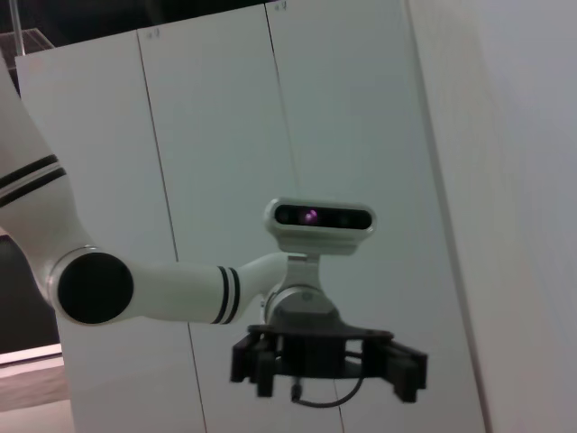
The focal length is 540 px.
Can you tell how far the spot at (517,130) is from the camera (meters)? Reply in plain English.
The distance from the camera to the spot at (517,130) is 0.905 m.

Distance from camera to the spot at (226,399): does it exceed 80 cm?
yep

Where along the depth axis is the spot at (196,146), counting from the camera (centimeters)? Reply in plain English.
The z-distance from the camera to the spot at (196,146) is 152.4 cm.

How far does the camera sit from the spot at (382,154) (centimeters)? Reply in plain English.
The z-distance from the camera to the spot at (382,154) is 145.3 cm.

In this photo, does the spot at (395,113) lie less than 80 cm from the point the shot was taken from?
nope

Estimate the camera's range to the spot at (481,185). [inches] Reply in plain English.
In camera coordinates, the spot at (481,185) has a depth of 44.5 in.

